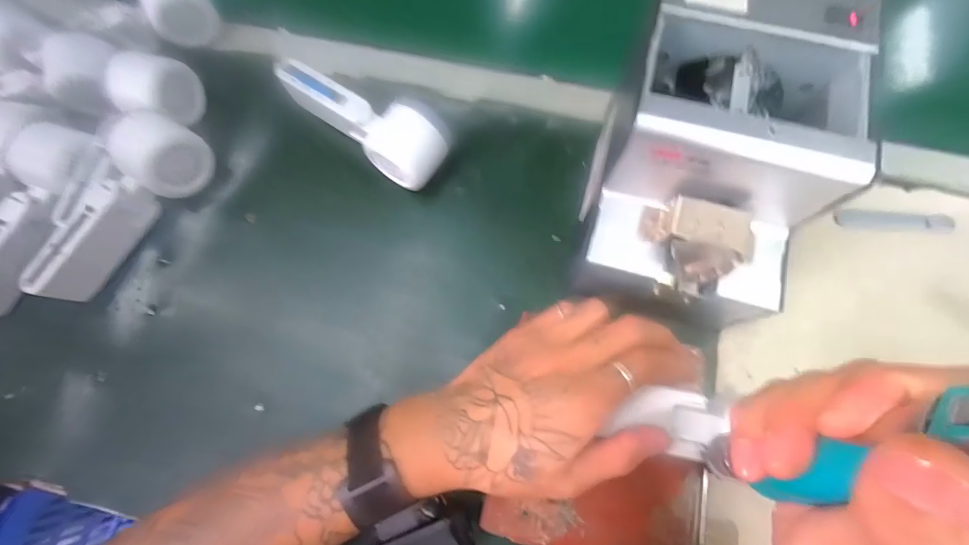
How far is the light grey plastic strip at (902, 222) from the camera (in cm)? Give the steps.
Opposite edges: (833, 217), (955, 225)
Physical size ≈ 10.4 cm
Size in the image = sqrt((955 - 833)^2 + (225 - 217)^2) = 122 px
Focal length ≈ 420 px
Depth = focal length * physical size / size in the image = 420 * 10.4 / 122 = 35.8 cm
